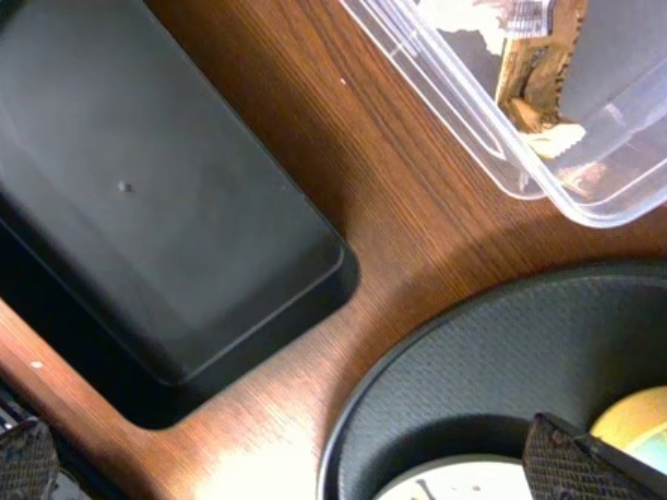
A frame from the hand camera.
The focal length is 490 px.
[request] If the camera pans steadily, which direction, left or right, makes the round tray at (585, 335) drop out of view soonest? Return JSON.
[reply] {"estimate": "left"}
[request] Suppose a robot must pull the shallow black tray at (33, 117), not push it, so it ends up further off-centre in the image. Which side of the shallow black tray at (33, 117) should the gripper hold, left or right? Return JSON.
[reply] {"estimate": "left"}
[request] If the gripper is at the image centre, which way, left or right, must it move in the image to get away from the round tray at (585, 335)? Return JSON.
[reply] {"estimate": "left"}
